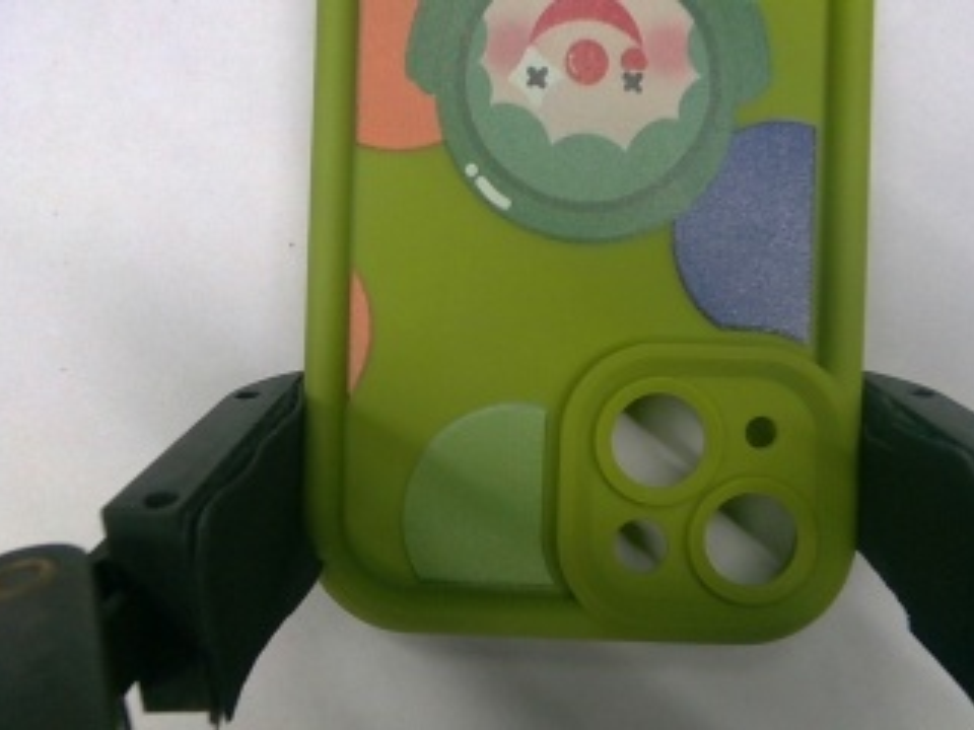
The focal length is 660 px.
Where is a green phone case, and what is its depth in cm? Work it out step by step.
Pixel: (592, 156)
Endpoints: (308, 308), (859, 323)
Size in the image = √((859 - 308)² + (323 - 308)²) = 551 px
True size ≈ 6.7 cm
Depth = focal length · true size / size in the image = 660 · 6.7 / 551 = 8.0 cm
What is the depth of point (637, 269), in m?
0.081
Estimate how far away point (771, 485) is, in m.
0.080
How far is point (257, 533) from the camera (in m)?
0.070
